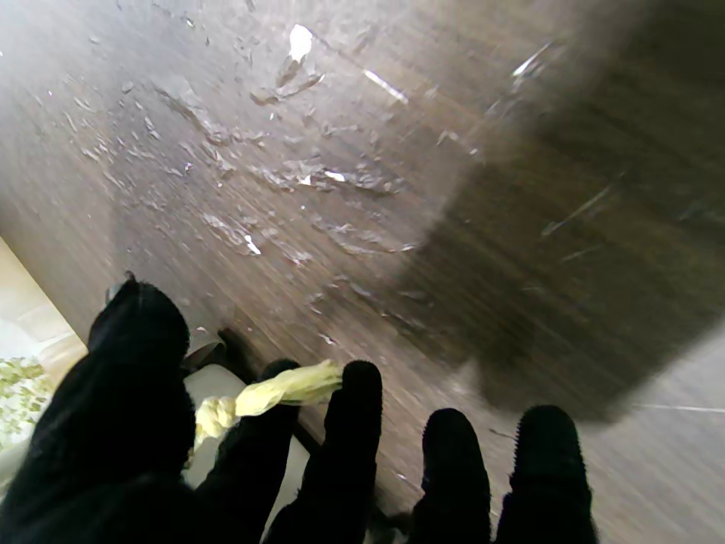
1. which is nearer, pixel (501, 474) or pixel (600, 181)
Pixel (600, 181)
